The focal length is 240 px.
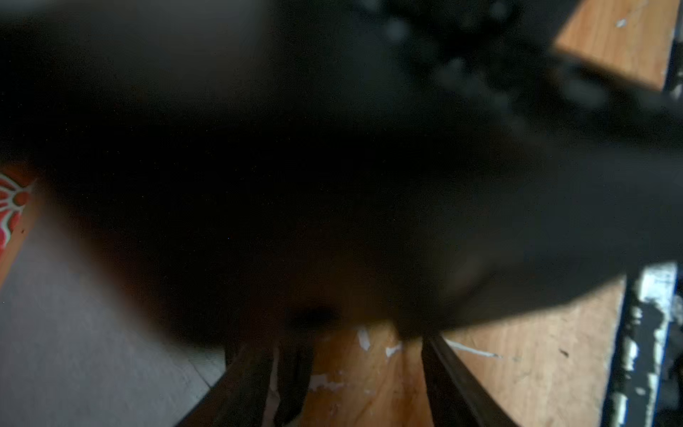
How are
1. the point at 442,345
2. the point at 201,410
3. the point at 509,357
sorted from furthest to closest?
the point at 509,357, the point at 442,345, the point at 201,410

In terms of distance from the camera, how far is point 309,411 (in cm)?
11.1

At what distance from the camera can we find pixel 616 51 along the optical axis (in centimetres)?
11.8

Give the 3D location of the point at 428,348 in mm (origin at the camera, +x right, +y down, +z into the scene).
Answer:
(31, 48, 87)

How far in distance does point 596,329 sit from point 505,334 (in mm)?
34

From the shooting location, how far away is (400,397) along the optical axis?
11.3 centimetres

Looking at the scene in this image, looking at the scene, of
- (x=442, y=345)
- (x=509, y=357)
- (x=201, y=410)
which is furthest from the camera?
(x=509, y=357)

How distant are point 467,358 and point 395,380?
3.6 cm

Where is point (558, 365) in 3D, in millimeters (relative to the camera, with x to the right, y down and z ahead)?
(92, 63, 102)

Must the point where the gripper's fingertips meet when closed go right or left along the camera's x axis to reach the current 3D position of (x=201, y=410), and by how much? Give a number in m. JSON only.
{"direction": "left", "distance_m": 0.036}

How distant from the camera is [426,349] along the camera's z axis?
0.091 metres

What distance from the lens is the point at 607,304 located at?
0.331 ft

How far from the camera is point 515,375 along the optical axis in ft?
0.351

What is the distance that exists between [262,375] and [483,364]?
99 millimetres

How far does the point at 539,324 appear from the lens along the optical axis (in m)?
0.107

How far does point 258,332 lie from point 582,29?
0.671 ft

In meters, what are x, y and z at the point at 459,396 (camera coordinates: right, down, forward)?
(0.031, 0.048, 0.064)

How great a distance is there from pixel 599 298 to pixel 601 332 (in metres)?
0.013

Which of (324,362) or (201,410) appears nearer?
(201,410)

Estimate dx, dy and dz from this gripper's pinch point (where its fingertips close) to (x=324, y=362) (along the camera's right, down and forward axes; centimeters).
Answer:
(-0.9, 1.9, 1.9)

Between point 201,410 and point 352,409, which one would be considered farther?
point 352,409

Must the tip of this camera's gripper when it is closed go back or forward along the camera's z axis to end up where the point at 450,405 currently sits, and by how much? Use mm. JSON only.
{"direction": "back", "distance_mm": 23}

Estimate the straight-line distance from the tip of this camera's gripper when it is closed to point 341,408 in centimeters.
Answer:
4.2

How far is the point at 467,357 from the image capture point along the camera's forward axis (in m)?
0.115

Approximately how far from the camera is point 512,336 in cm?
11.0

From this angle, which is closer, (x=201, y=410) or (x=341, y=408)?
(x=201, y=410)
